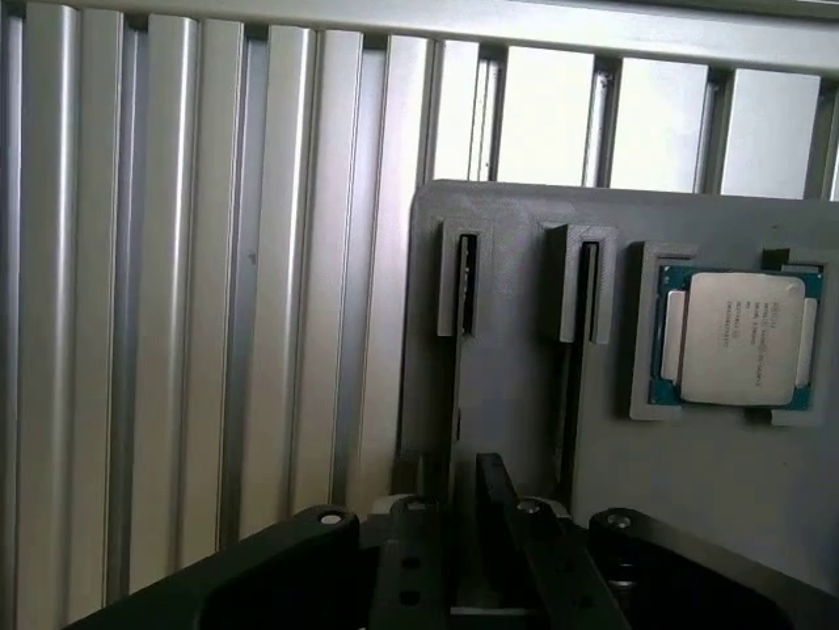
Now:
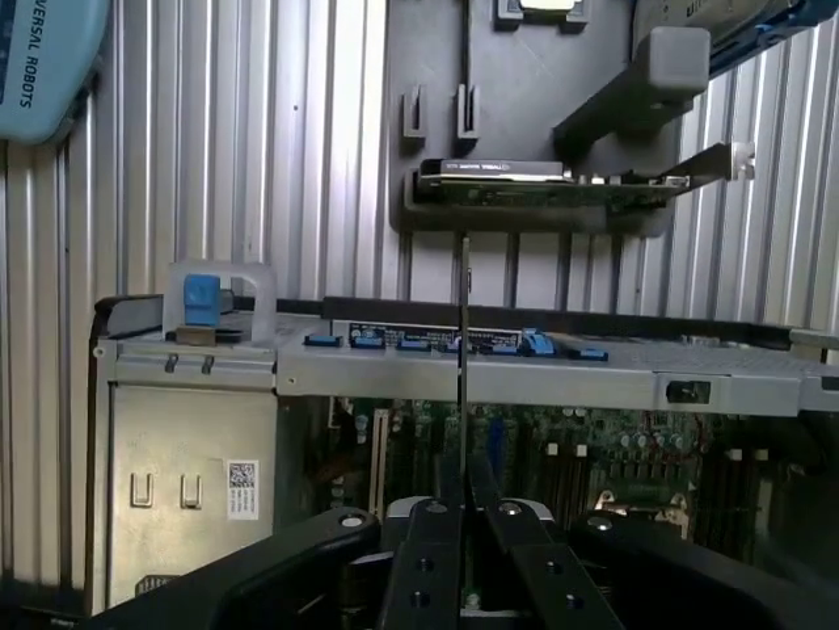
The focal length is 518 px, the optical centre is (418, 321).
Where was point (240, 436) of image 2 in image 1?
out of view
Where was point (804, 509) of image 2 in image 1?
out of view
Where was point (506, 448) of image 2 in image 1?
out of view
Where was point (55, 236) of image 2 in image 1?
out of view
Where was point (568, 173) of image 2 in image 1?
out of view
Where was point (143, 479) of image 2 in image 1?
out of view
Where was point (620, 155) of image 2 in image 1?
out of view
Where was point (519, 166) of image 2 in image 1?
out of view
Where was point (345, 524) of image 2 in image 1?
on the gripper
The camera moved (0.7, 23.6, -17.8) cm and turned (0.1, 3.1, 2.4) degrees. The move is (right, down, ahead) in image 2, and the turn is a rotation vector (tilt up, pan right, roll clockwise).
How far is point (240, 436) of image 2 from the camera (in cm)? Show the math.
Same point in image 1: out of view, so can't triangulate
Estimated depth ≈ 21.1 cm
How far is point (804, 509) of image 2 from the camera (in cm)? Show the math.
Same point in image 1: out of view, so can't triangulate
Estimated depth ≈ 35.5 cm
